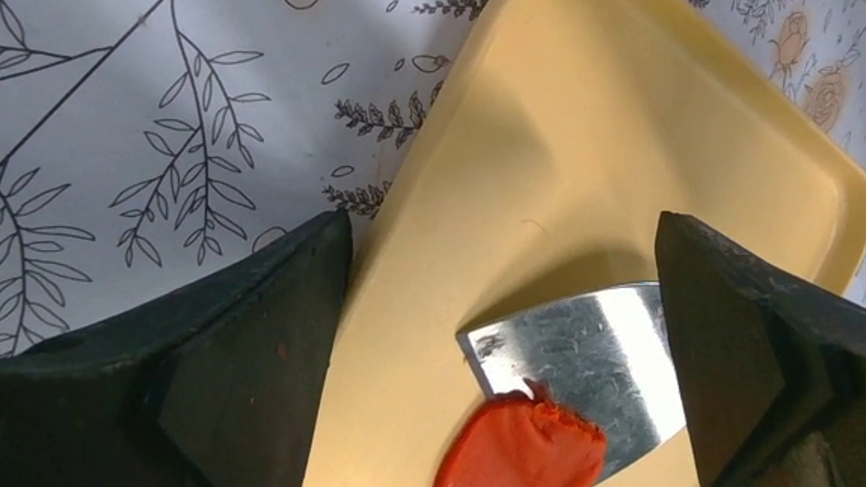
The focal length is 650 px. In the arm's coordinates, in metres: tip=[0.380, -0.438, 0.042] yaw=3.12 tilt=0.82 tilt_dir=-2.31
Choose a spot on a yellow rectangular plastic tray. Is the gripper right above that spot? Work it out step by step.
Yellow rectangular plastic tray: at (608, 118)
Where the gripper would land: (466, 202)
Gap right in the picture ≈ 0.047 m
Gap up in the picture ≈ 0.016 m
Picture right, in the arm's axes = (cos(yaw), sin(yaw)) = (cos(3.12), sin(3.12)) = (-1.000, 0.022)
Picture up, in the arm's axes = (-sin(yaw), cos(yaw)) = (-0.022, -1.000)
Move = gap right × picture right + gap up × picture up = 0.047 × (-1.000, 0.022) + 0.016 × (-0.022, -1.000) = (-0.047, -0.015) m
New position = tip + move = (0.380, -0.438) + (-0.047, -0.015) = (0.333, -0.453) m
Length of the move = √((-0.047)² + (-0.015)²) = 0.049 m
Lined up (within 0.02 m)? 0.049 ≥ 0.02, so no
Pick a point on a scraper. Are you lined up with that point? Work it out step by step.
Scraper: at (581, 344)
Where the gripper would land: (466, 202)
Gap right in the picture ≈ 0.037 m
Gap up in the picture ≈ -0.054 m
Picture right, in the arm's axes = (cos(yaw), sin(yaw)) = (cos(3.12), sin(3.12)) = (-1.000, 0.022)
Picture up, in the arm's axes = (-sin(yaw), cos(yaw)) = (-0.022, -1.000)
Move = gap right × picture right + gap up × picture up = 0.037 × (-1.000, 0.022) + (-0.054) × (-0.022, -1.000) = (-0.036, 0.055) m
New position = tip + move = (0.380, -0.438) + (-0.036, 0.055) = (0.344, -0.383) m
Length of the move = √((-0.036)² + 0.055²) = 0.066 m
Lined up (within 0.02 m)? 0.066 ≥ 0.02, so no
